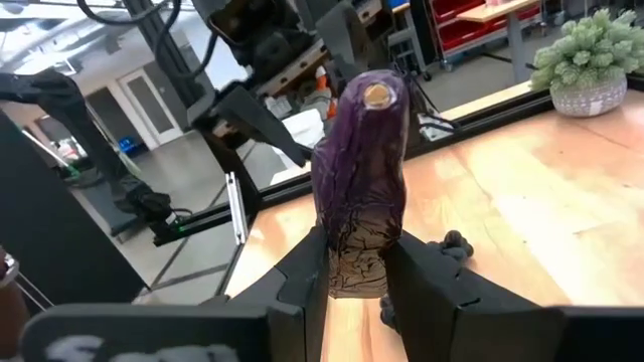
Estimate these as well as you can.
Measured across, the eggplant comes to 0.03 m.
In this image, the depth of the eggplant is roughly 0.08 m.
